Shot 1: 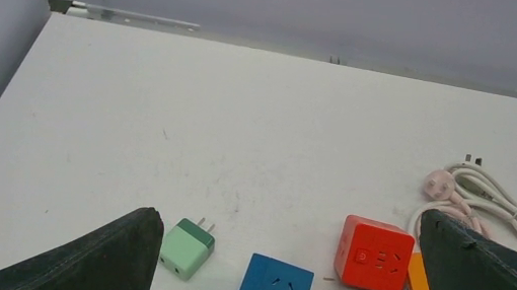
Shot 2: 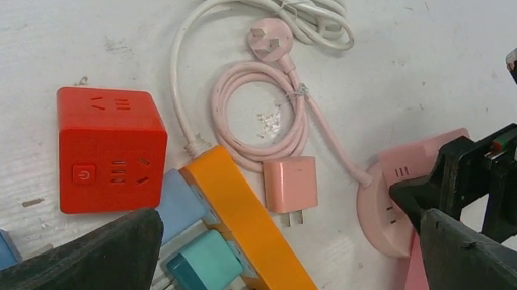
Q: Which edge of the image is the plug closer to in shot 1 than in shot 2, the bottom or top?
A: Bottom.
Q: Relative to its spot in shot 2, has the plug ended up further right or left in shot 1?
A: Left.
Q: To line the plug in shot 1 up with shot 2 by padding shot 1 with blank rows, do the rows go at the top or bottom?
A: Bottom.
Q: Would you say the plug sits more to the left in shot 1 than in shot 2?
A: Yes.
